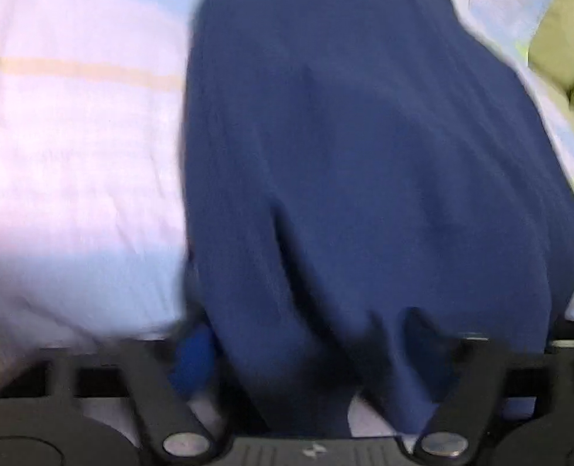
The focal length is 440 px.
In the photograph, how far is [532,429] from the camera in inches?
2.26

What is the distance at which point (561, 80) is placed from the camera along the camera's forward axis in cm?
98.0

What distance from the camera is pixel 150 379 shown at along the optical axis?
0.080 meters

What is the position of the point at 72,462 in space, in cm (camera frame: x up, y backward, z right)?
(-3.5, -5.5, -3.3)

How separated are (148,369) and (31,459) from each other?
0.033 m

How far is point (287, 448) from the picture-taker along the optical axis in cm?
6.2

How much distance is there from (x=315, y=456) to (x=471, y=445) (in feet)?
0.080

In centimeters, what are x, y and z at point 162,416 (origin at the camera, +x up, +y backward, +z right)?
(-3.1, -6.9, -2.2)

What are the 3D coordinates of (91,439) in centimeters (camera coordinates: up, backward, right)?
(-3.3, -5.9, -3.2)

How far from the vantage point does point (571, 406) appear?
0.198 ft

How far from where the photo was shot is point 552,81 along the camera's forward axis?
972mm

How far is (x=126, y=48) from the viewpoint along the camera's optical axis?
0.209 m

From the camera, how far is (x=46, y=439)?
58 mm

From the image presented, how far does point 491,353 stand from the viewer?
8.5 centimetres
